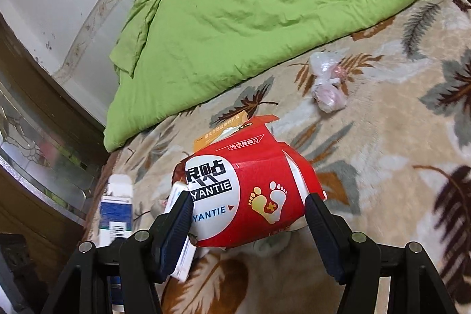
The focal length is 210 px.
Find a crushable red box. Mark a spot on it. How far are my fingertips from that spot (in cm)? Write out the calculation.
Where the fingertips would meet: pixel (250, 197), depth ≈ 12.9 cm
Crushable red box: pixel (249, 185), depth ≈ 11.5 cm
Ahead = object depth - fingertip depth = 11.5 - 12.9 = -1.4 cm
Right of the fingertips ≈ -0.1 cm
Down from the fingertips ≈ -1.1 cm
Straight-line distance = sqrt(ahead^2 + right^2 + down^2) = sqrt((-1.4)^2 + (-0.1)^2 + (-1.1)^2) = 1.8 cm
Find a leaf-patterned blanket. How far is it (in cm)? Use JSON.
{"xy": [421, 158], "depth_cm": 14.7}
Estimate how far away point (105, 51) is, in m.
0.801
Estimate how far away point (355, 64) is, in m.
0.265
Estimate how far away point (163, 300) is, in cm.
19.7
